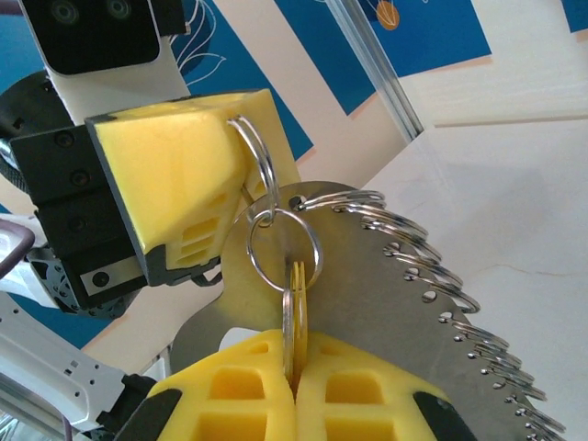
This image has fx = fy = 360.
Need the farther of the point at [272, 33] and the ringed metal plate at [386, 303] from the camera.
The point at [272, 33], by depth.

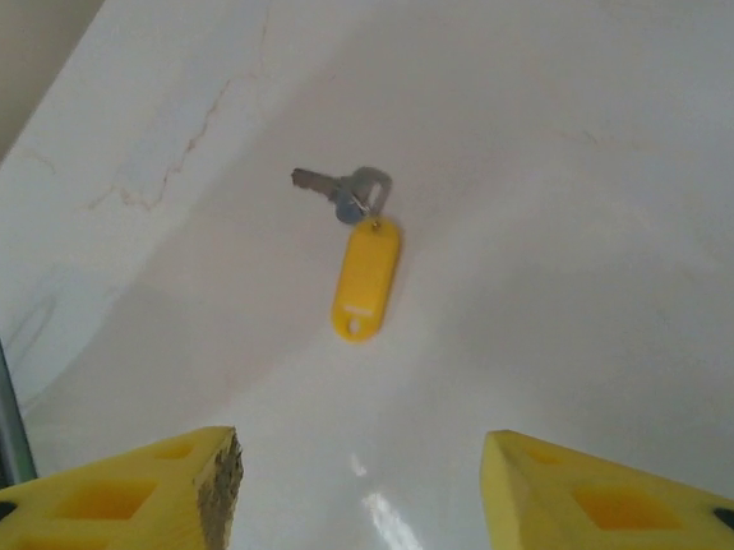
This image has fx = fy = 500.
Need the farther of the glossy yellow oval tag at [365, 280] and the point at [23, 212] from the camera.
The point at [23, 212], by depth.

